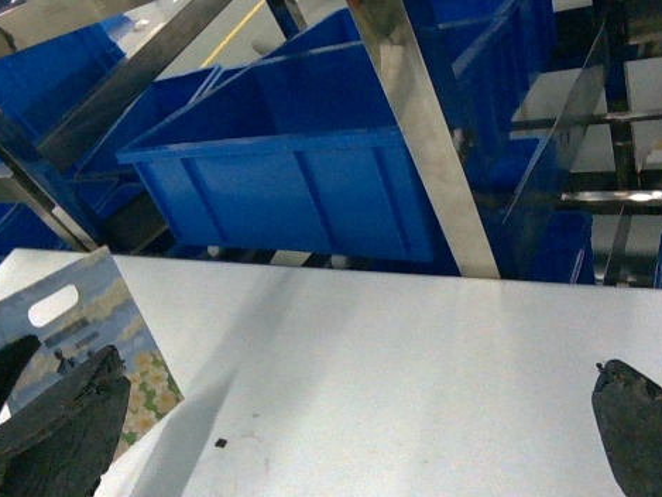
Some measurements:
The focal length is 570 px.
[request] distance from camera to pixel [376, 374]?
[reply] I'd estimate 19.6 inches.
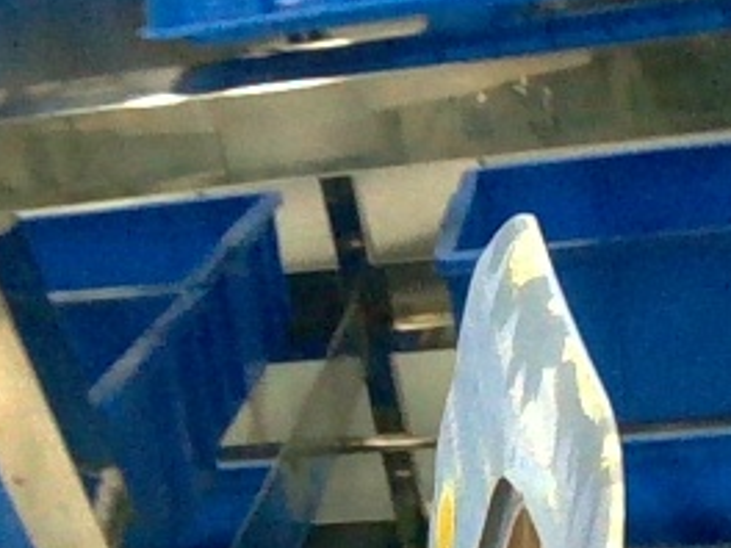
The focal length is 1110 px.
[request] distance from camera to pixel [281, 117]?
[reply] I'd estimate 15.9 inches.
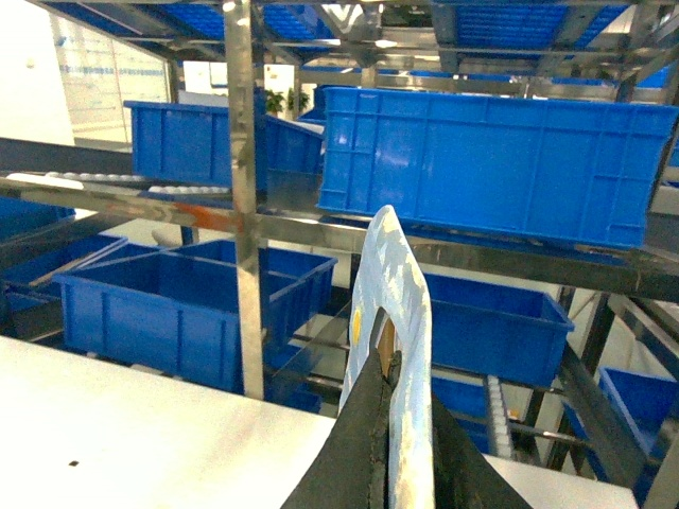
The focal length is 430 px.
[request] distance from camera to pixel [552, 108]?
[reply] I'd estimate 19.4 inches.
